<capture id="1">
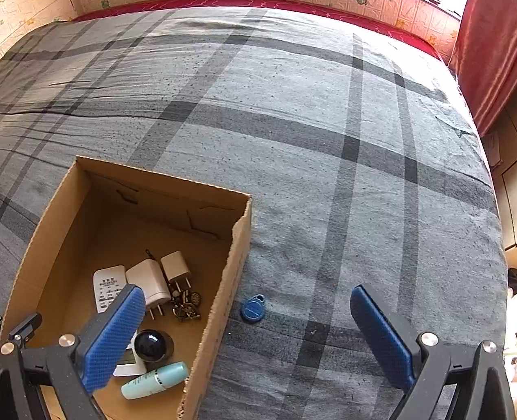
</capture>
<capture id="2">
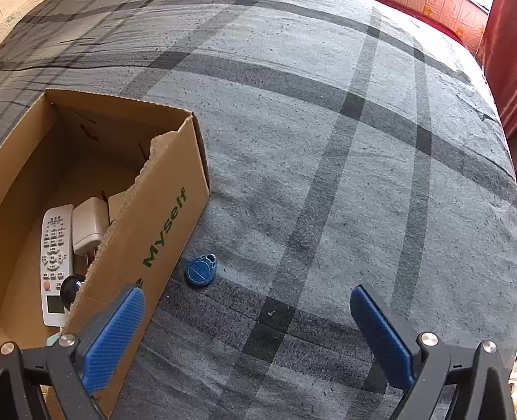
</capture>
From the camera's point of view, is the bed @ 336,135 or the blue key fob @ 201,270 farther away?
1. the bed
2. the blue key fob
1
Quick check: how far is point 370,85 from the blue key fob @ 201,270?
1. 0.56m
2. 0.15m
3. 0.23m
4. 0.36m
4
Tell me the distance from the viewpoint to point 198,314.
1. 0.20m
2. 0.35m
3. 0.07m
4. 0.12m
1
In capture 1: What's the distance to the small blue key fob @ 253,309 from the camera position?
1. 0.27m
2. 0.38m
1
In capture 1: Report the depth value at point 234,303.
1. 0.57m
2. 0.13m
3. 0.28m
3
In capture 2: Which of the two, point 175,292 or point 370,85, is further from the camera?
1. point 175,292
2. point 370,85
2
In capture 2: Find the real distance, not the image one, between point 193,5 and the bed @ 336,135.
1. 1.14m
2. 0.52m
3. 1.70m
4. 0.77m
2
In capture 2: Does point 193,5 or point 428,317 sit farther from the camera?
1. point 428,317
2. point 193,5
2
